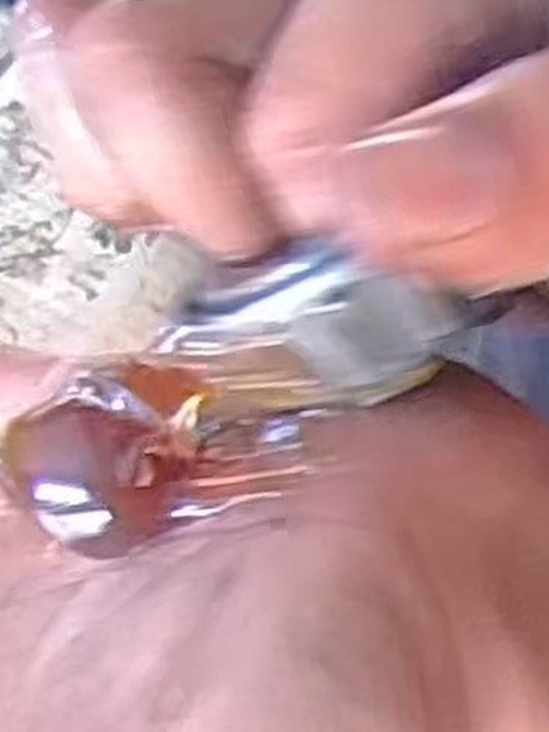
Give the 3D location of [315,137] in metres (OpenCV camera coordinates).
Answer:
(0.005, -0.028, 0.149)

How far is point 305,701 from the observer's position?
12.8cm

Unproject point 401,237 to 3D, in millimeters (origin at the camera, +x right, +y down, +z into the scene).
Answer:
(14, -14, 132)

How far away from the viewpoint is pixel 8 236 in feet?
2.005

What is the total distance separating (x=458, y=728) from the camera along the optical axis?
13.2cm

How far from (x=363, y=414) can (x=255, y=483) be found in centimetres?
1.7

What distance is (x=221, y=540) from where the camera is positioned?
6.08 inches

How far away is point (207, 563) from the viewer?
0.152m

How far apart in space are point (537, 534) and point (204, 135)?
0.067m

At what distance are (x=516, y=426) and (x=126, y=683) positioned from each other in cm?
6.1

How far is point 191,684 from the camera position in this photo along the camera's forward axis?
13.5 centimetres

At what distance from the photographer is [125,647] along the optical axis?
0.150 metres

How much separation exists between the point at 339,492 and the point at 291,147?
0.043 metres

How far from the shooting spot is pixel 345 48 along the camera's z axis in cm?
15.0

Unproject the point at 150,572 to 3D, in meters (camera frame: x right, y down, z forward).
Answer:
(-0.016, 0.027, 0.161)

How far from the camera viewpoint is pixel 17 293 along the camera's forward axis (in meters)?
0.599

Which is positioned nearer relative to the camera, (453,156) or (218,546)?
(453,156)

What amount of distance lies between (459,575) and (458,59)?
64 millimetres

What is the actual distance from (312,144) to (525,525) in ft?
0.179

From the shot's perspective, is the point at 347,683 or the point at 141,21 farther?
the point at 141,21

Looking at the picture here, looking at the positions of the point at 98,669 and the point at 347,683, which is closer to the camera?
the point at 347,683
